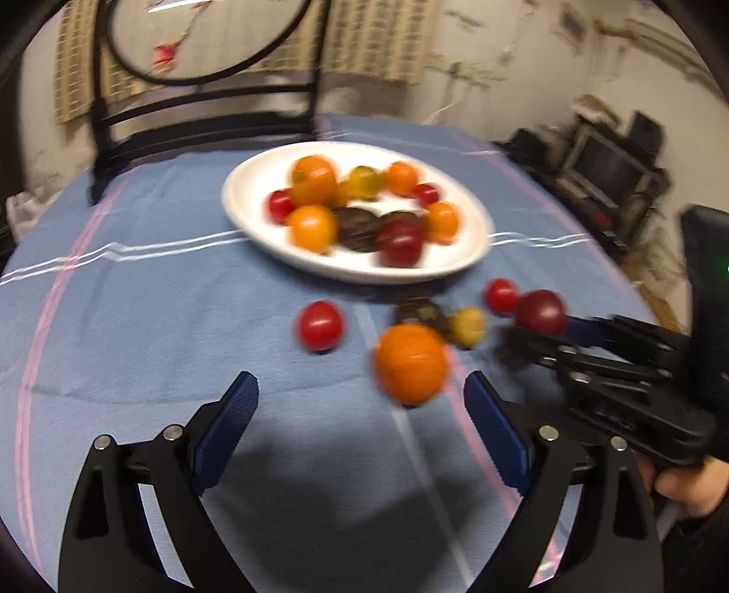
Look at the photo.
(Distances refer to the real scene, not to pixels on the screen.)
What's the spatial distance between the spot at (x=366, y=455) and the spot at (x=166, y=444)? Around 10.0 cm, point to point.
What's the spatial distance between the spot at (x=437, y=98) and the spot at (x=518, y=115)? Around 49.7 cm, point to point.
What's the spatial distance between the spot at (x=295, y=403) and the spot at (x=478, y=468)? Around 11.1 cm, point to point.
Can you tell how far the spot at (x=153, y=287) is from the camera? Estimated at 17.2 cm.
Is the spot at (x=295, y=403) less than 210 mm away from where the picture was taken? yes
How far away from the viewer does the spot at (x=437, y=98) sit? The depth is 94.2 cm.
